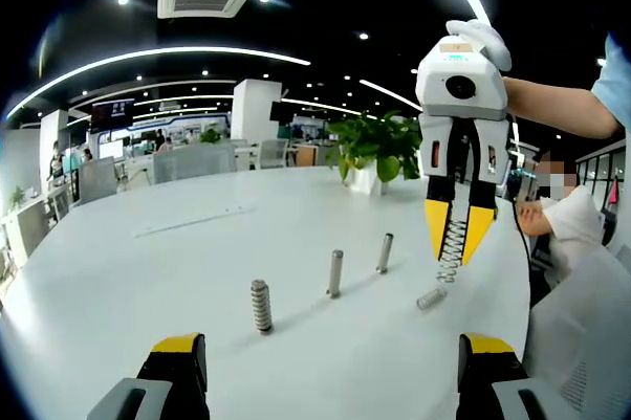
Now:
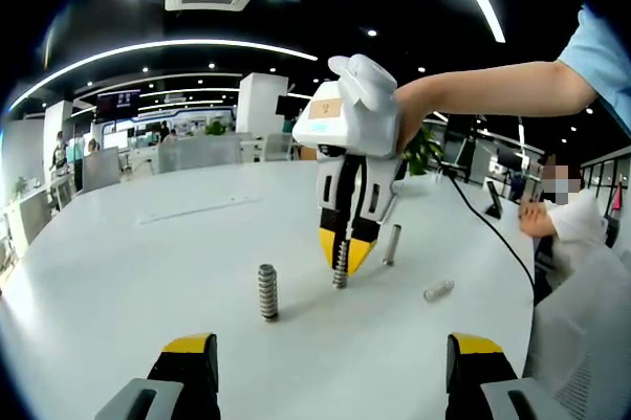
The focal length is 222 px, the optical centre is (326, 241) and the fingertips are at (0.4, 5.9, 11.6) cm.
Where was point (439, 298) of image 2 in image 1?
[433, 305]
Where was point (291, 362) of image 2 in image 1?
[286, 373]
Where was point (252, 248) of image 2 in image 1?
[246, 259]
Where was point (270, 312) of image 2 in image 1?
[265, 325]
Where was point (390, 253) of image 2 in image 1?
[383, 262]
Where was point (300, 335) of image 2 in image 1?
[295, 345]
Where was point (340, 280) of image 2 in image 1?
[333, 289]
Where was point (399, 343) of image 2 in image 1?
[393, 351]
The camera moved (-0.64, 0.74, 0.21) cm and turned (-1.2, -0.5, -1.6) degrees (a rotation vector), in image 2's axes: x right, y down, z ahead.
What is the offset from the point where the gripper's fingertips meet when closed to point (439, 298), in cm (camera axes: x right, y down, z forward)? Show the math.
Same point in image 1: (433, 305)
Lens distortion: too large to triangulate
Depth by eye ≈ 24.7 cm
Right of the camera ≈ 14.2 cm
Down from the camera ≈ 7.1 cm
From the fingertips = (right, down, depth) - fingertips = (14.2, 7.1, 24.7) - (0.4, 5.9, 11.6) = (13.8, 1.2, 13.1) cm
Between the fingers? no
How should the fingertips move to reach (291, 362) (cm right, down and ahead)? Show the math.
Same point in image 1: (286, 373)
Lens distortion: too large to triangulate
Depth by eye ≈ 15.9 cm
Right of the camera ≈ -2.8 cm
Down from the camera ≈ 9.8 cm
From the fingertips = (right, down, depth) - fingertips = (-2.8, 9.8, 15.9) - (0.4, 5.9, 11.6) = (-3.2, 3.9, 4.3) cm
Between the fingers? no
